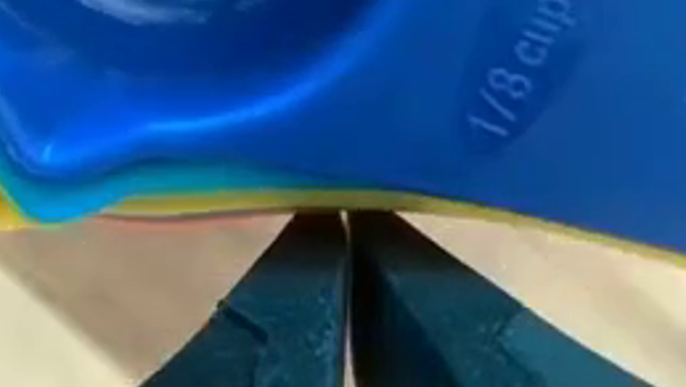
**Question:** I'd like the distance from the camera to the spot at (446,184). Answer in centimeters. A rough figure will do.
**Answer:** 8 cm.

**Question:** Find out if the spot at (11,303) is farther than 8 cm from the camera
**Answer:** Yep.

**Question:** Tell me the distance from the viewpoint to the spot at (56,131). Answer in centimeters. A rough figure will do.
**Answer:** 8 cm.

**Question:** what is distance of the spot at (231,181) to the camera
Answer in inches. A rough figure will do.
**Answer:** 3 in.

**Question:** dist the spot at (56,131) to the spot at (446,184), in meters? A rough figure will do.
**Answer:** 0.04 m.

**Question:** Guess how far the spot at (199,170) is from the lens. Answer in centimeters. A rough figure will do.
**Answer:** 8 cm.

